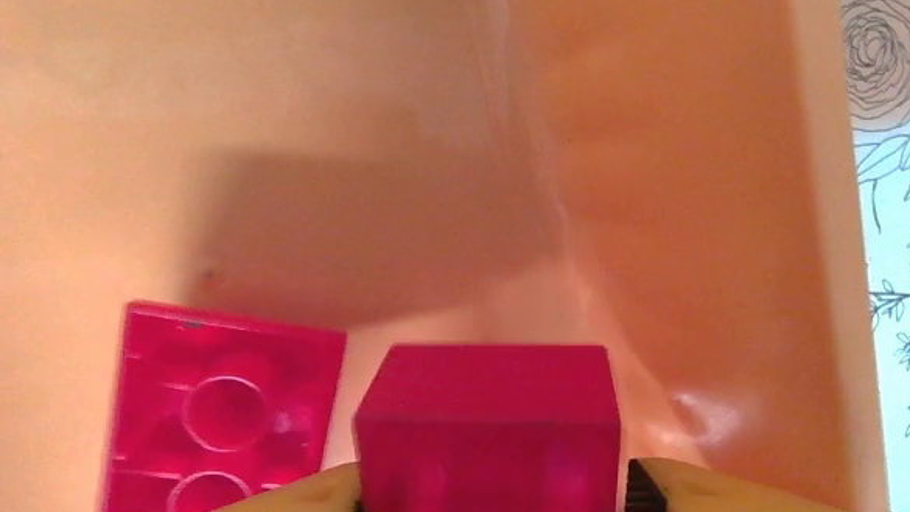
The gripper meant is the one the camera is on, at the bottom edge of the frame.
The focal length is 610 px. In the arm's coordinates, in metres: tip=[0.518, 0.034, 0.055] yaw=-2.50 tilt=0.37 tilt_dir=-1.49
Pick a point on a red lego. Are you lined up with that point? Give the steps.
Red lego: pixel (486, 413)
Going straight down, the gripper lands at: (510, 487)
Offset right in the picture ≈ -0.006 m
Offset up in the picture ≈ 0.019 m
Picture right, in the arm's axes = (cos(yaw), sin(yaw)) = (cos(-2.50), sin(-2.50)) = (-0.801, -0.598)
Picture up, in the arm's axes = (-sin(yaw), cos(yaw)) = (0.598, -0.801)
Move = offset right · picture right + offset up · picture up = -0.006 · (-0.801, -0.598) + 0.019 · (0.598, -0.801) = (0.016, -0.012) m
Target = tip + move = (0.518, 0.034) + (0.016, -0.012) = (0.534, 0.022) m
Length of the move = √(0.016² + (-0.012)²) = 0.02000 m
Lined up (within 0.02 m)? 0.02000 ≥ 0.02, so no
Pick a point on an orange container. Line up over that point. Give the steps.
Orange container: pixel (654, 117)
Going straight down, the gripper lands at: (510, 487)
Offset right in the picture ≈ 0.023 m
Offset up in the picture ≈ 0.056 m
Picture right, in the arm's axes = (cos(yaw), sin(yaw)) = (cos(-2.50), sin(-2.50)) = (-0.801, -0.598)
Picture up, in the arm's axes = (-sin(yaw), cos(yaw)) = (0.598, -0.801)
Move = offset right · picture right + offset up · picture up = 0.023 · (-0.801, -0.598) + 0.056 · (0.598, -0.801) = (0.015, -0.059) m
Target = tip + move = (0.518, 0.034) + (0.015, -0.059) = (0.533, -0.025) m
Length of the move = √(0.015² + (-0.059)²) = 0.061 m
Lined up before the move (within 0.02 m)? 0.061 ≥ 0.02, so no
